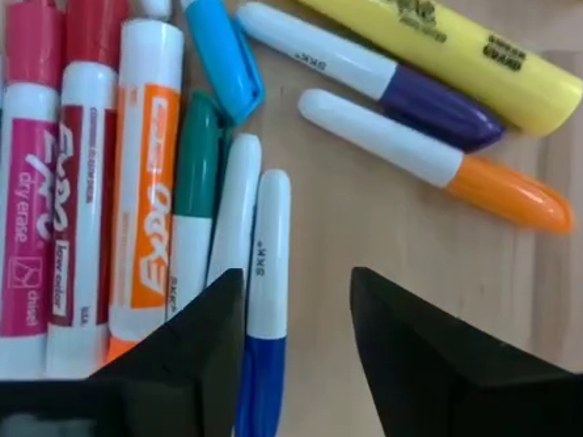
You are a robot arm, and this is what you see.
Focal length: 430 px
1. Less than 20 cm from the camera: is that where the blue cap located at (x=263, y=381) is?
yes
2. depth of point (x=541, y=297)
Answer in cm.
The camera is 13.9 cm from point (x=541, y=297).
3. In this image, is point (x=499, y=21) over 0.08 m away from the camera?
yes
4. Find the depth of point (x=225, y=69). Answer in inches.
That's 5.0 in.
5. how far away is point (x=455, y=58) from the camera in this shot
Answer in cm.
The depth is 12.3 cm.
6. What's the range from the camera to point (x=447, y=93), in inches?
It's roughly 5.0 in from the lens.
